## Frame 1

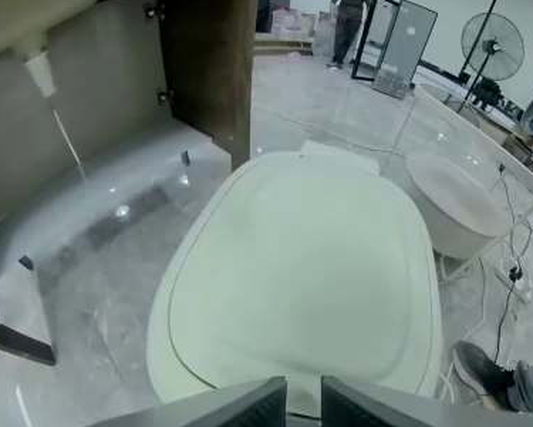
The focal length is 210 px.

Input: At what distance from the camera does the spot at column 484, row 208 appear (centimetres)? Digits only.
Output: 55.2
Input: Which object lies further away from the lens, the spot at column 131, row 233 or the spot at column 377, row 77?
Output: spot at column 377, row 77
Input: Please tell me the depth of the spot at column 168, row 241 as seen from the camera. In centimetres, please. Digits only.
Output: 65.8
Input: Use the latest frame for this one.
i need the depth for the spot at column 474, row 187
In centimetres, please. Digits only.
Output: 64.7
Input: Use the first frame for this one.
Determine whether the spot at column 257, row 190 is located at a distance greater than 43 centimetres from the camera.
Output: no
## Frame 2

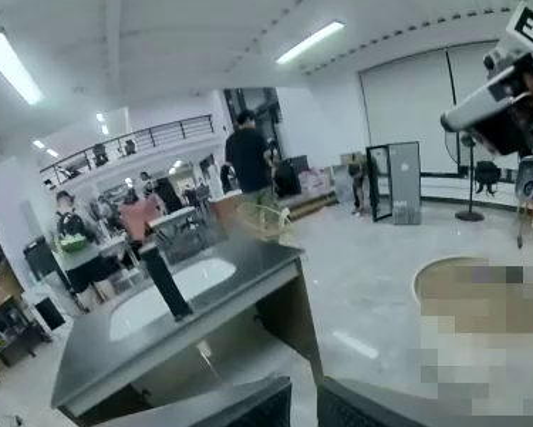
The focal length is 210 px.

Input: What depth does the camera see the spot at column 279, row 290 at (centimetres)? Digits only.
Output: 80.5
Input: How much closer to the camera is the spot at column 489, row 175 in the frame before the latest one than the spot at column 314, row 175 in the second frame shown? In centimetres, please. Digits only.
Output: 344.1
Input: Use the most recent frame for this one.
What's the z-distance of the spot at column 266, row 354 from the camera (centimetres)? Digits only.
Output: 89.4
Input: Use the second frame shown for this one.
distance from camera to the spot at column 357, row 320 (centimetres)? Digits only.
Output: 119.6
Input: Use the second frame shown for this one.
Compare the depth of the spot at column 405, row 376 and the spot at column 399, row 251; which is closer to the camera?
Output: spot at column 405, row 376
